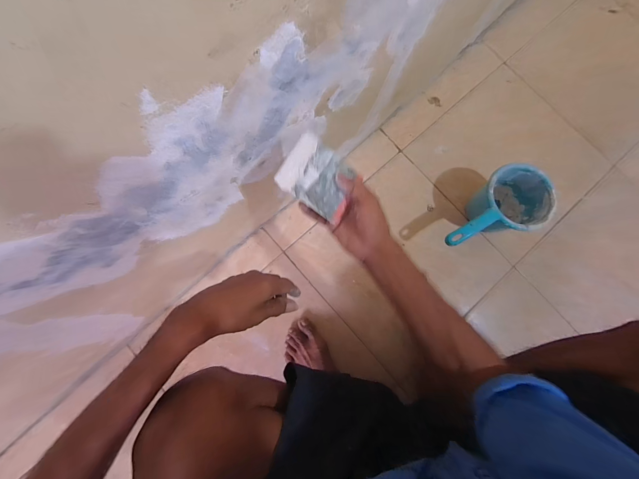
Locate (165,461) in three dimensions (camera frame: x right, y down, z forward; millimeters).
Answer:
(-124, 178, 221)

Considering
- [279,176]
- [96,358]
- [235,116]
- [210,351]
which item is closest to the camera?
[235,116]

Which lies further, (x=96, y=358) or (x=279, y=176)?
(x=96, y=358)

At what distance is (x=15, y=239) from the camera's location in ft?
0.751

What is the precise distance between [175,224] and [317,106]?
0.274 metres

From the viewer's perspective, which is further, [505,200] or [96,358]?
[505,200]

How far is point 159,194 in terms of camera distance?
313 millimetres

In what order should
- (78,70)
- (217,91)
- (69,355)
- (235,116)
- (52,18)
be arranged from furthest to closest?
(69,355) > (235,116) > (217,91) > (78,70) > (52,18)

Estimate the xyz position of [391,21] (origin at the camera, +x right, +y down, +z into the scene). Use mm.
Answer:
(100, -302, 382)

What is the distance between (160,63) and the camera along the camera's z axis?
0.203 m

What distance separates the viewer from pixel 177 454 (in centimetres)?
22.5

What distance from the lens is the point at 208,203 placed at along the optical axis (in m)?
0.408

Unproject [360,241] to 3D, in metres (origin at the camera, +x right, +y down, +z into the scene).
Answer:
(0.054, 0.003, 0.365)

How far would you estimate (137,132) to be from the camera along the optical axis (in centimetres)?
23.1

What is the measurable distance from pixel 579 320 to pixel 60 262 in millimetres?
973

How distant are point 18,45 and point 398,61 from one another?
1.705 feet

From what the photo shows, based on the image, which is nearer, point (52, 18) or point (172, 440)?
point (52, 18)

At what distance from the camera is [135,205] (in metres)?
0.300

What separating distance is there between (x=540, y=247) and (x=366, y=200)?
57.1cm

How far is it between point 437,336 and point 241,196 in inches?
14.24

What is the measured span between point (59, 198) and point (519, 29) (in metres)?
1.102

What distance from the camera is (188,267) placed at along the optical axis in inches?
21.36

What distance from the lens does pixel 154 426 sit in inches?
9.23
